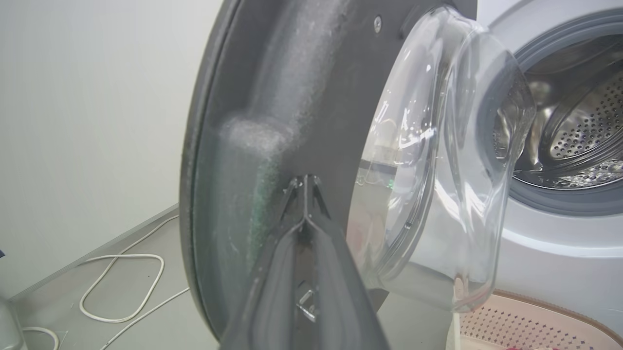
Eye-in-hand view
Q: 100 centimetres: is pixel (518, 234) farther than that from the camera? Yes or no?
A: No
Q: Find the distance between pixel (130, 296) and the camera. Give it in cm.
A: It's roughly 65.4 centimetres from the lens.
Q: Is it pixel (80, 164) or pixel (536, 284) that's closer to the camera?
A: It's pixel (536, 284).
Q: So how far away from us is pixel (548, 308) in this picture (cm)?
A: It's about 44.7 centimetres away.
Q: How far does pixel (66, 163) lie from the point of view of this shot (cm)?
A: Its depth is about 63.1 centimetres.
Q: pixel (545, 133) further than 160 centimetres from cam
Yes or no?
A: No
